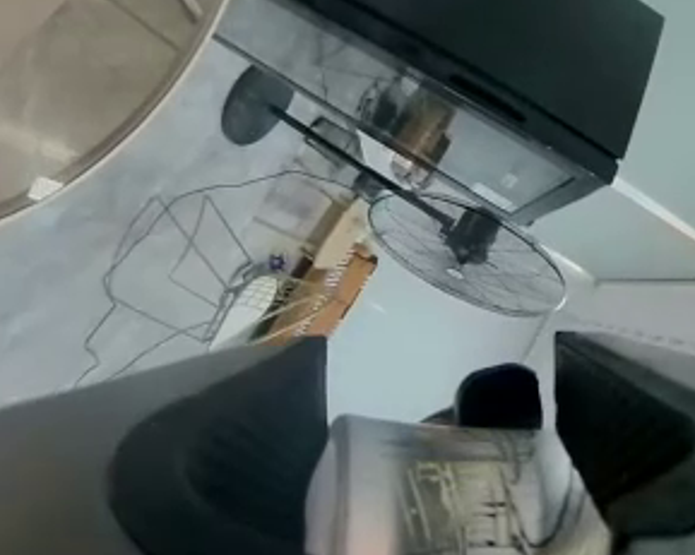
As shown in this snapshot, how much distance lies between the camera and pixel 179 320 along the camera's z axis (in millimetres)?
1984

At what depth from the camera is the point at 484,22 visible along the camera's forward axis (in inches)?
16.31

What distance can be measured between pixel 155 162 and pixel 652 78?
5.447 feet

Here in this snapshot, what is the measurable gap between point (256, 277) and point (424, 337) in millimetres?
3019

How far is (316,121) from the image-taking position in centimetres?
197.4

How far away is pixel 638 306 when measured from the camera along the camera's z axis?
236.9 centimetres

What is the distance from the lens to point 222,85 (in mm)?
1189

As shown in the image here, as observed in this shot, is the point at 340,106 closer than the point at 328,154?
Yes

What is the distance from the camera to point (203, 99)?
1.164m

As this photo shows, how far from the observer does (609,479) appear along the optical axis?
70 mm

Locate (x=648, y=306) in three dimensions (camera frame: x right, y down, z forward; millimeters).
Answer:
(2224, 381, 2249)

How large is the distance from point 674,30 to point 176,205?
1796 millimetres

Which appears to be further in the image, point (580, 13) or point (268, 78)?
point (268, 78)

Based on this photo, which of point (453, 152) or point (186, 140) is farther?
point (186, 140)

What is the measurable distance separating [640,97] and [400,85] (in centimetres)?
39.4

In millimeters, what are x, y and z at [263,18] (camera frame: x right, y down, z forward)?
(-184, -463, 570)

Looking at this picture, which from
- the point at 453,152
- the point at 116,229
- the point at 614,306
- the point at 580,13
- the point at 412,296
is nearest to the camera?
the point at 580,13

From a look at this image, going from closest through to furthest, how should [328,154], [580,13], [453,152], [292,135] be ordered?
1. [580,13]
2. [453,152]
3. [292,135]
4. [328,154]

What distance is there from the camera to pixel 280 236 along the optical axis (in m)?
2.582

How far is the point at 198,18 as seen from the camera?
44.3cm

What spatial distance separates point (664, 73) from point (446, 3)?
2.711 ft

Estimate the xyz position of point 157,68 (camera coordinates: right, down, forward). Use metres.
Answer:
(-0.296, -0.280, 0.466)

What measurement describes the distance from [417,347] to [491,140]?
386.7cm
